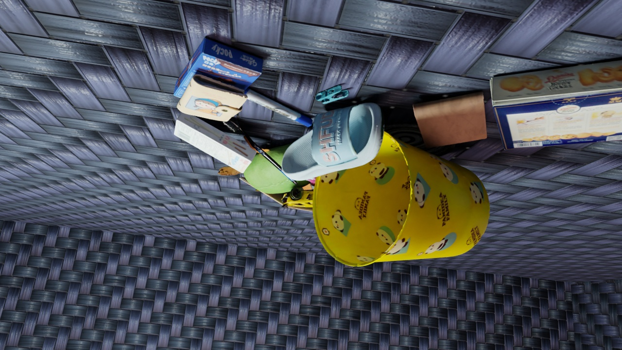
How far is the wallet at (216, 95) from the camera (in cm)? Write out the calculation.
Endpoints: (184, 90), (241, 110)
Real span ≈ 9.0 cm
Span in the image = √((241 − 184)² + (110 − 90)²) = 60 px
Focal length ≈ 450 px
Depth = focal length × real span / span in the image = 450 × 9.0 / 60 = 67.5 cm
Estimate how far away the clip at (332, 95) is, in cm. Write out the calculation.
Endpoints: (315, 99), (348, 90)
Real span ≈ 5.2 cm
Span in the image = √((348 − 315)² + (99 − 90)²) = 34 px
Depth = focal length × real span / span in the image = 450 × 5.2 / 34 = 68.8 cm
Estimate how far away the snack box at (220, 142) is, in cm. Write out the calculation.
Endpoints: (175, 120), (250, 162)
Real span ≈ 16.5 cm
Span in the image = √((250 − 175)² + (162 − 120)²) = 86 px
Depth = focal length × real span / span in the image = 450 × 16.5 / 86 = 86.3 cm
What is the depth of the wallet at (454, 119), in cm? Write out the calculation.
Endpoints: (418, 126), (485, 113)
Real span ≈ 10.7 cm
Span in the image = √((485 − 418)² + (126 − 113)²) = 68 px
Depth = focal length × real span / span in the image = 450 × 10.7 / 68 = 70.8 cm
